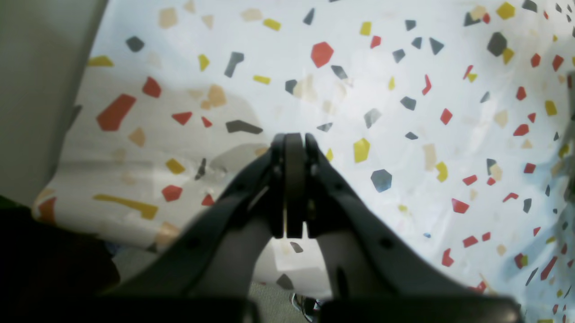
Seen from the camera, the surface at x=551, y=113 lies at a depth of 16.3cm.
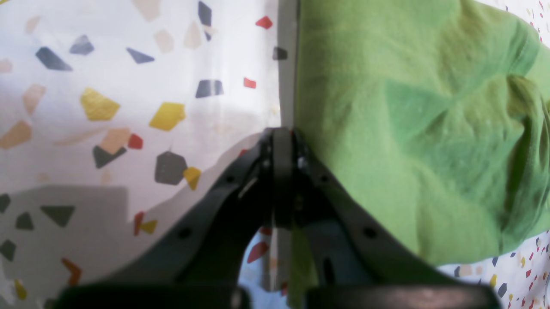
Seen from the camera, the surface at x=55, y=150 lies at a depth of 8.7cm.
